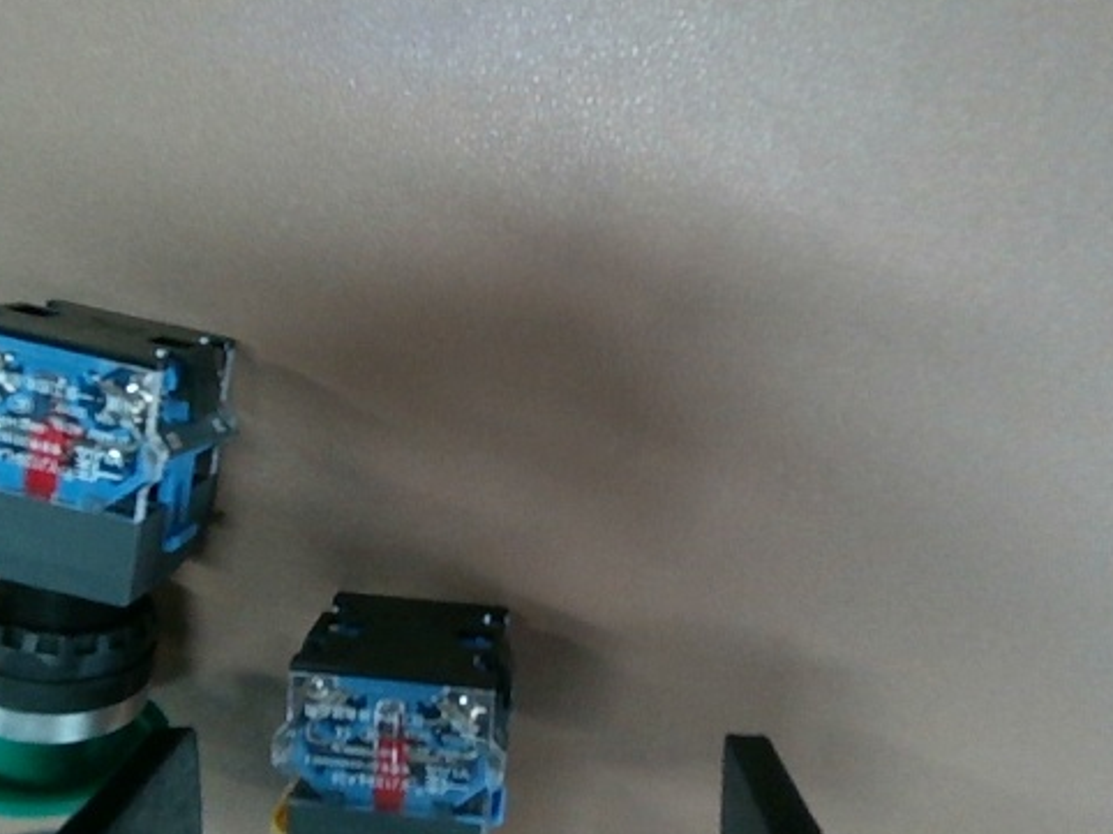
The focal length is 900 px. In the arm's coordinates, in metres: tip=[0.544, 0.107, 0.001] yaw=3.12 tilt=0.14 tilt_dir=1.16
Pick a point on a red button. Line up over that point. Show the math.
Red button: at (389, 740)
Going straight down, the gripper lands at: (468, 756)
Gap right in the image ≈ -0.010 m
Gap up in the image ≈ 0.018 m
Image right, in the arm's axes = (cos(yaw), sin(yaw)) = (cos(3.12), sin(3.12)) = (-1.000, 0.022)
Image up, in the arm's axes = (-sin(yaw), cos(yaw)) = (-0.022, -1.000)
Move = gap right × image right + gap up × image up = -0.010 × (-1.000, 0.022) + 0.018 × (-0.022, -1.000) = (0.010, -0.018) m
Goal = tip + move = (0.544, 0.107) + (0.010, -0.018) = (0.554, 0.089) m
Distance to move = √(0.010² + (-0.018)²) = 0.021 m
Lined up before the move (within 0.02 m)? 0.021 ≥ 0.02, so no
